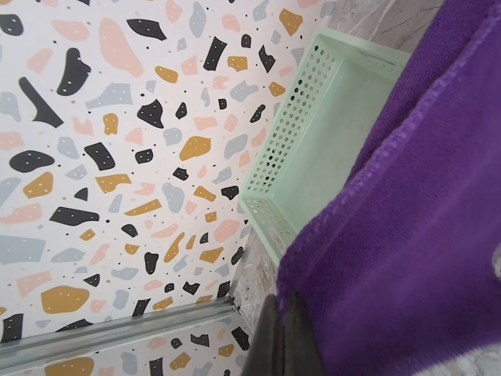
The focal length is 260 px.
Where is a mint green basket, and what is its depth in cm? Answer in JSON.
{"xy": [349, 71], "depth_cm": 45.9}
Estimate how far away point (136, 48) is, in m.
0.368
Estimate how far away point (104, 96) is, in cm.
36.8
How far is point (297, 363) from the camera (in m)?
0.062
